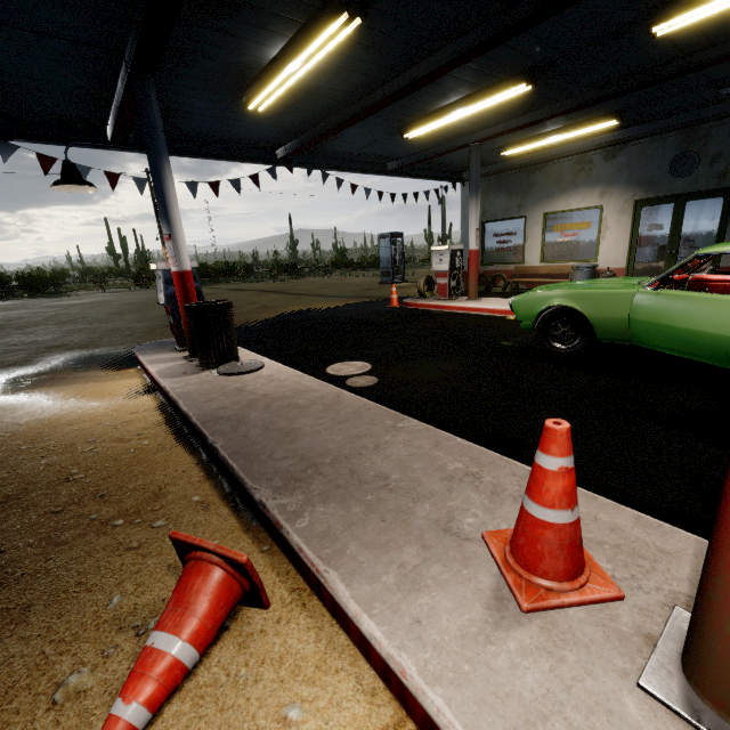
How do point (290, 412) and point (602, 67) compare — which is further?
point (602, 67)

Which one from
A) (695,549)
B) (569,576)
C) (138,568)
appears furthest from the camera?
(138,568)

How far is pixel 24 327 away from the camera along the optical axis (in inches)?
442

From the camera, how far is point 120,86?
17.5 ft

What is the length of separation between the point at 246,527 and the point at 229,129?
8192 millimetres

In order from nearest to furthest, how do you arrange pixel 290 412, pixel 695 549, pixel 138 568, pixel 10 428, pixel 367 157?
pixel 695 549 < pixel 138 568 < pixel 290 412 < pixel 10 428 < pixel 367 157

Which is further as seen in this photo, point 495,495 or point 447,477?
point 447,477

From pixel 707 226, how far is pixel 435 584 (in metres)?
11.7

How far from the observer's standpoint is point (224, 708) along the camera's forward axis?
1.34 m

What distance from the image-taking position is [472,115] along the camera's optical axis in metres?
7.80

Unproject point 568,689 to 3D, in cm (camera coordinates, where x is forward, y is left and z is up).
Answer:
(118, -66, -105)

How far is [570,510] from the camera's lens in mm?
1456

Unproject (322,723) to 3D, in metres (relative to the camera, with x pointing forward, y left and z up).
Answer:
(1.28, 0.15, -1.26)

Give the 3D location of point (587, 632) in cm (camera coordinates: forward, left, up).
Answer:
(135, -82, -99)

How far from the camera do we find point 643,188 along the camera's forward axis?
31.6 ft

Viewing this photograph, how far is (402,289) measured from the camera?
56.1ft

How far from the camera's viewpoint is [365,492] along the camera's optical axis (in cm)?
224

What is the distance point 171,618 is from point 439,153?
36.3ft

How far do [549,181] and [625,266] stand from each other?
352 cm

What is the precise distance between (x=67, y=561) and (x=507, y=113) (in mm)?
9862

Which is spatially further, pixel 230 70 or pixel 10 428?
pixel 230 70

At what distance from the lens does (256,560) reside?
2.01 meters

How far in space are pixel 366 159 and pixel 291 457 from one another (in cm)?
1041
